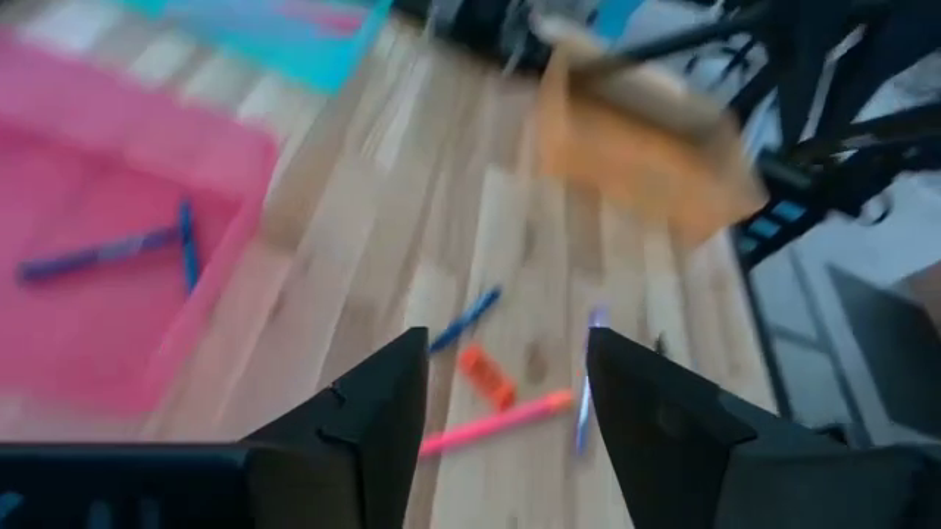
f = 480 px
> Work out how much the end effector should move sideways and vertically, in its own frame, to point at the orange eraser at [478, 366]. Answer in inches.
0.3 inches left / 5.1 inches down.
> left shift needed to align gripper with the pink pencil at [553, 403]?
Nope.
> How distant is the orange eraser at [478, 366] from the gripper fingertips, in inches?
9.6 inches.
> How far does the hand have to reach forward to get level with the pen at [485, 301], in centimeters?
25.5 centimeters.
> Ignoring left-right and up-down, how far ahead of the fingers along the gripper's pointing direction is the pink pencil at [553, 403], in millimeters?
200 millimeters.
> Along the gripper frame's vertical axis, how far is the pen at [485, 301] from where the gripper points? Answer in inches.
4.0 inches down.
